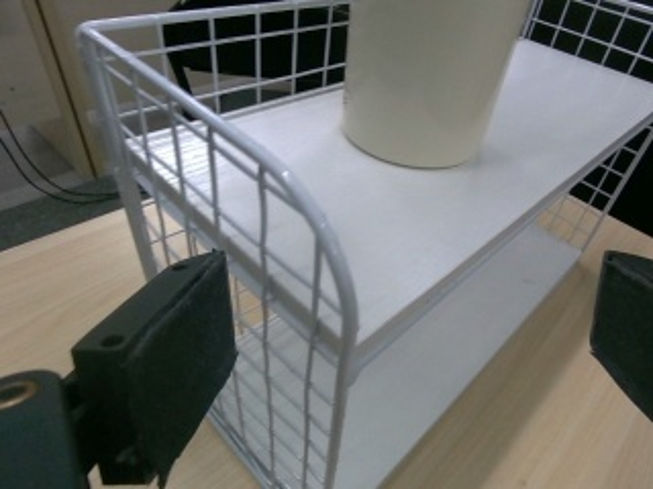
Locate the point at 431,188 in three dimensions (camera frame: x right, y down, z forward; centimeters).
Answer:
(4.9, -2.6, 20.0)

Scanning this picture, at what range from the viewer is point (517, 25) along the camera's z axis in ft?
0.599

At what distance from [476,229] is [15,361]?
35.0 centimetres

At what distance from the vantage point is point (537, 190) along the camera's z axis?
0.206 meters

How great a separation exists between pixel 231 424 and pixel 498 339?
23.0cm

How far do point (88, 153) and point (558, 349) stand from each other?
1624 mm

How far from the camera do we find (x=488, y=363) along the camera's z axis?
1.199 feet

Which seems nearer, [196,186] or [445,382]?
[196,186]

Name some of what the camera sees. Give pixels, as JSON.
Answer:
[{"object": "rack", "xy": [313, 219]}]

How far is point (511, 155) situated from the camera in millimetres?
230

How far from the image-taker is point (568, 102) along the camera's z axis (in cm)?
29.5

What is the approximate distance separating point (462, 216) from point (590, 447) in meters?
0.254

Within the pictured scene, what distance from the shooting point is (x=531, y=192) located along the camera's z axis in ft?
0.669

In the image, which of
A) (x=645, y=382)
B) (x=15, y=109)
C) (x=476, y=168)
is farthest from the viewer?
(x=15, y=109)

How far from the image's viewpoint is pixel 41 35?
1.311 metres

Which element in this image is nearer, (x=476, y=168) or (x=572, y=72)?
(x=476, y=168)

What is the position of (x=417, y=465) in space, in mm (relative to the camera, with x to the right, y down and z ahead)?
(63, 154, 302)

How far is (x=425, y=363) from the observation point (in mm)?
355
